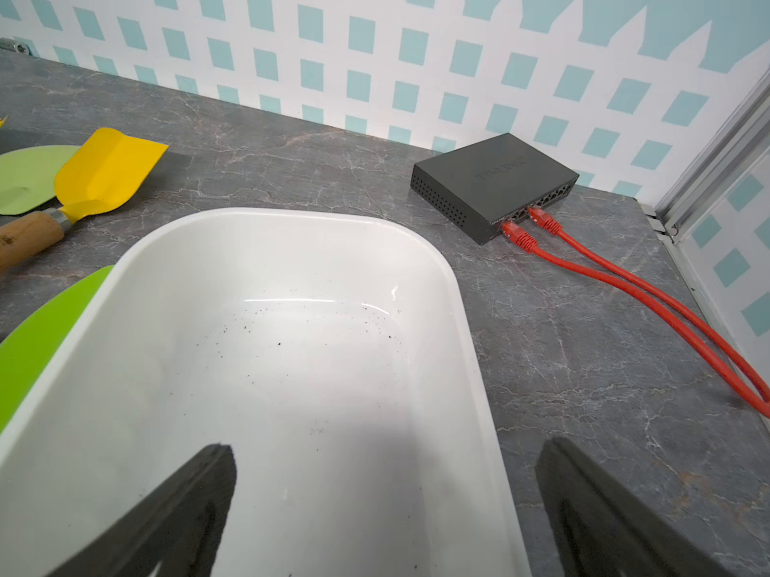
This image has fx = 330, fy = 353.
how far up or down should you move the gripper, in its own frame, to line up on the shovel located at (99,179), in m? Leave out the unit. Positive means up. 0.038
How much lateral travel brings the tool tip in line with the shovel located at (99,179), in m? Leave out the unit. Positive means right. -0.245
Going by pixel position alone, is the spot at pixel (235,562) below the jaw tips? yes
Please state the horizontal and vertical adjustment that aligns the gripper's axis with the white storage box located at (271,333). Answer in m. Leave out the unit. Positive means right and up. -0.074, -0.033
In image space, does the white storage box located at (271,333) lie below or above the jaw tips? above
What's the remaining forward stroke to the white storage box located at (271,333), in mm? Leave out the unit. 111
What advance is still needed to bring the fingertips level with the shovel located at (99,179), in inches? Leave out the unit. 8.6
